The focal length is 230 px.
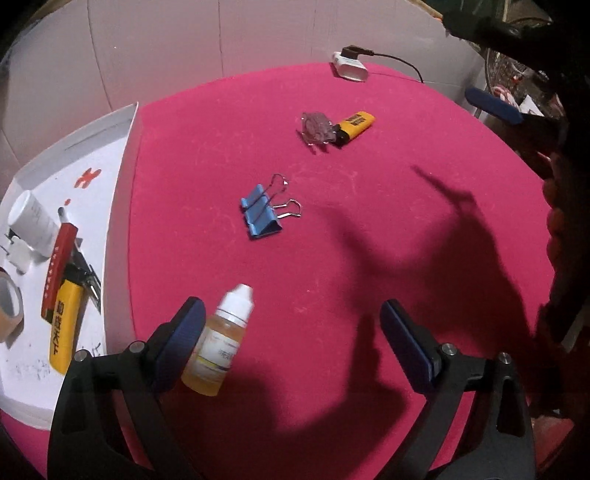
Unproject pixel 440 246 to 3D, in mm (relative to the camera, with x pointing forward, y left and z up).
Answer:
(152, -118, -4)

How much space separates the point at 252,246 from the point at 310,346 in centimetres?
7.1

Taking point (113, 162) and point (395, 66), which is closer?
point (113, 162)

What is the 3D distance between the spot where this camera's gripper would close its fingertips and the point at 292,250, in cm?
3.3

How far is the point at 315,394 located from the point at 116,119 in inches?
13.12

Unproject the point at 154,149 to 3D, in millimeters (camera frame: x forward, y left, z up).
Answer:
(195, 146, 98)

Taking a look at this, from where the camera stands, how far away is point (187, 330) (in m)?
0.085

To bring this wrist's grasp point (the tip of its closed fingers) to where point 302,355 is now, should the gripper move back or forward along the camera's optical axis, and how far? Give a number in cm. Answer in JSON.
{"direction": "back", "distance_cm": 2.0}

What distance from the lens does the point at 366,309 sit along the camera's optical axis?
12.6 centimetres

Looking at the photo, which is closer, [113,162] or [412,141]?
[113,162]

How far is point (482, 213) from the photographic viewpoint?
0.177 m

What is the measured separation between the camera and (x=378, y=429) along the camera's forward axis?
8.7cm

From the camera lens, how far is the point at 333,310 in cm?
12.5

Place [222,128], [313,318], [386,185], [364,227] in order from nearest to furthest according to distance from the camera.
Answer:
[313,318]
[364,227]
[386,185]
[222,128]

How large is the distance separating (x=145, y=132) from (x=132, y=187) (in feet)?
0.349

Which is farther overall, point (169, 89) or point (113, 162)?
point (169, 89)

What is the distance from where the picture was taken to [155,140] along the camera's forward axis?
0.668 feet

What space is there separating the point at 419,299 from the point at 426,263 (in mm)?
30

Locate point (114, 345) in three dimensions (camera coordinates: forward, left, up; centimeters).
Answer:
(7.7, 8.7, -5.0)

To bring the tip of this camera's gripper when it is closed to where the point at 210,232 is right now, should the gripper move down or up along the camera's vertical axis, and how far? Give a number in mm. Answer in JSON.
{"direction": "up", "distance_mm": 41}

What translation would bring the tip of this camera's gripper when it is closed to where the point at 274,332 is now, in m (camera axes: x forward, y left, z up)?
(-0.014, 0.009, -0.014)

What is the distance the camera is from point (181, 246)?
0.140 metres

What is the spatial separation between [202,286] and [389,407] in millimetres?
131

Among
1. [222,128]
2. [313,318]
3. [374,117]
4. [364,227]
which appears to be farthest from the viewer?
[374,117]

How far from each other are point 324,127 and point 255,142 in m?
0.067

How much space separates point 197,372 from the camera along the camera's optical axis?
0.296 feet

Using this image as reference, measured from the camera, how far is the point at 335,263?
14.1cm
